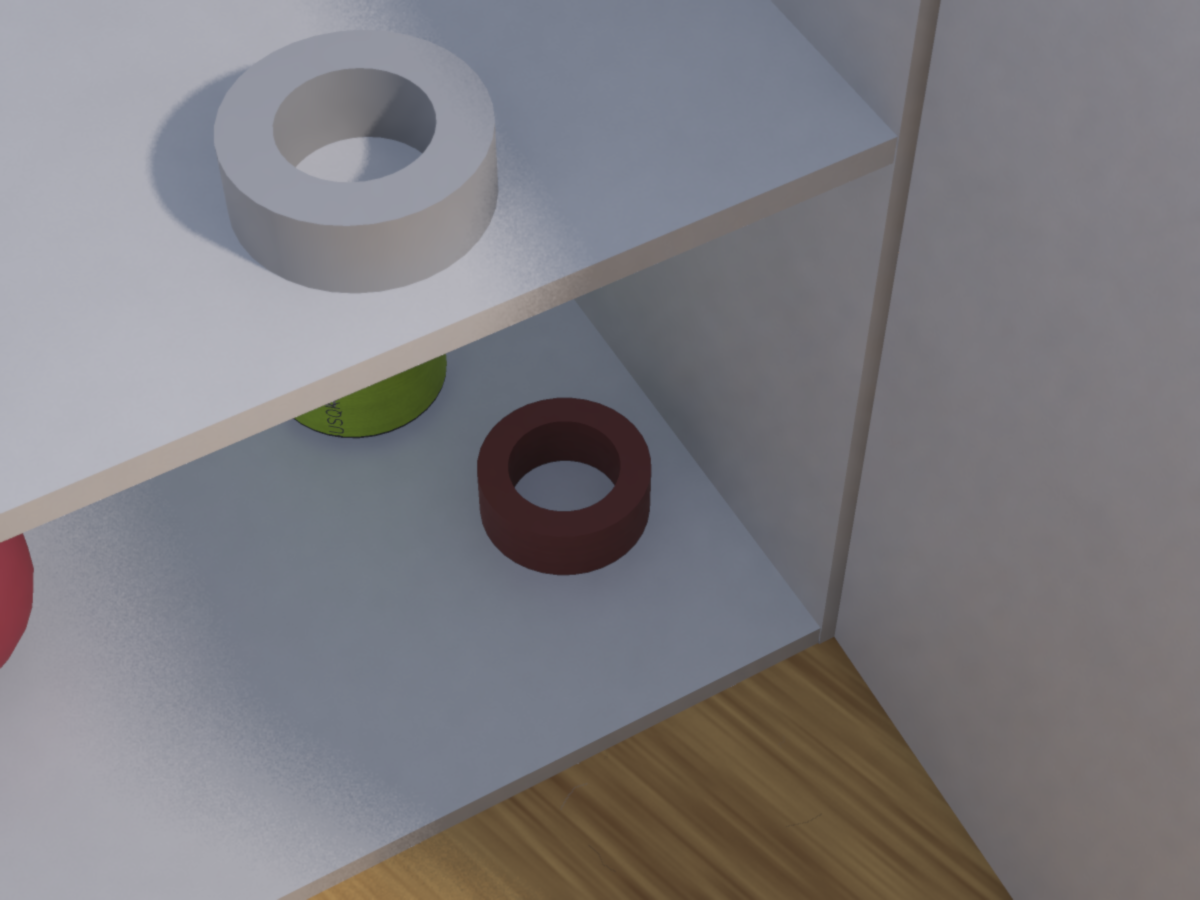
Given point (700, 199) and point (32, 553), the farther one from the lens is point (32, 553).
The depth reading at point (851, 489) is 53.6 centimeters.
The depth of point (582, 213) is 42.3 centimeters.
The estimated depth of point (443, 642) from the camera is 58.3 centimeters.
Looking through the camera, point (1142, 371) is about 39.1 centimeters away.
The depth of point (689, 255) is 56.2 centimeters.
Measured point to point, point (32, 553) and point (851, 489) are 23.6 centimeters apart.
